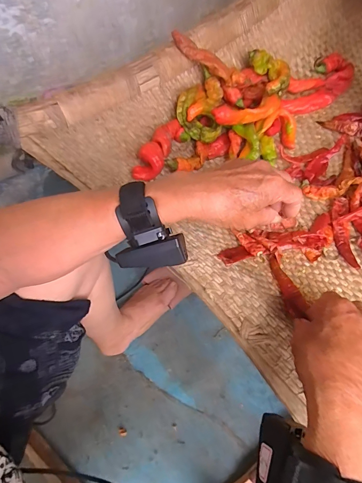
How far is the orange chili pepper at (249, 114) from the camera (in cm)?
42.8
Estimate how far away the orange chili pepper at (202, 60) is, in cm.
43.3
